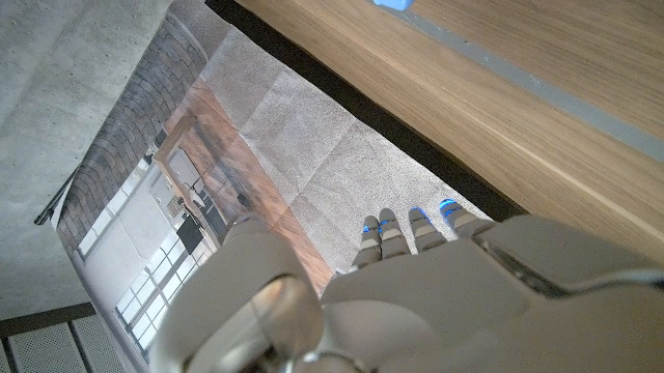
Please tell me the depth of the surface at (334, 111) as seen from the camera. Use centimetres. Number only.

51.8

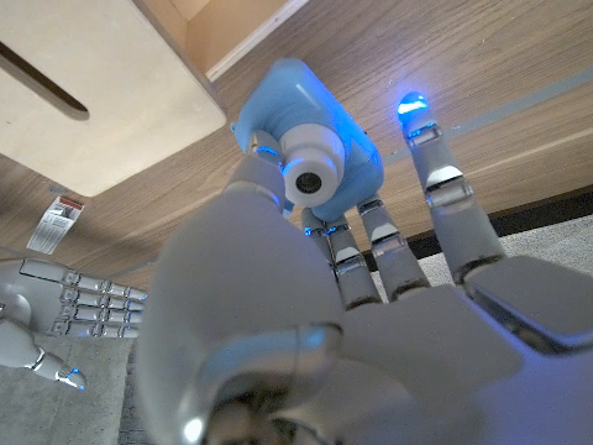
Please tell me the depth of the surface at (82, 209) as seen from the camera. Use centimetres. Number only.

41.2

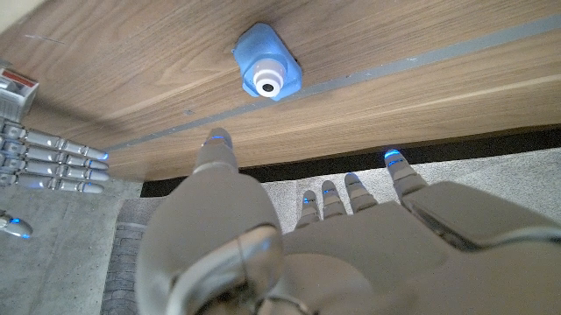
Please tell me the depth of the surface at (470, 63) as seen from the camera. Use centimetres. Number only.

24.0

